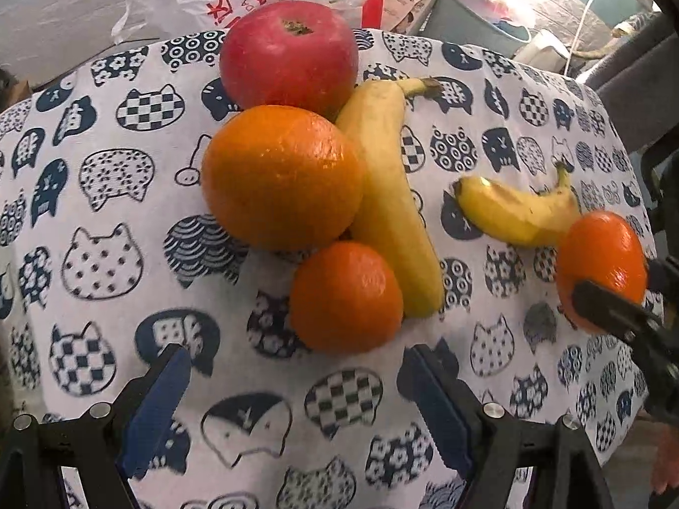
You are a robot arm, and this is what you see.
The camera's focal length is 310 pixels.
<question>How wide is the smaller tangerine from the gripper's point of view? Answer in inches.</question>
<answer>1.8 inches.</answer>
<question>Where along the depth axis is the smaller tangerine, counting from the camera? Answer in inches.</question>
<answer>4.3 inches.</answer>
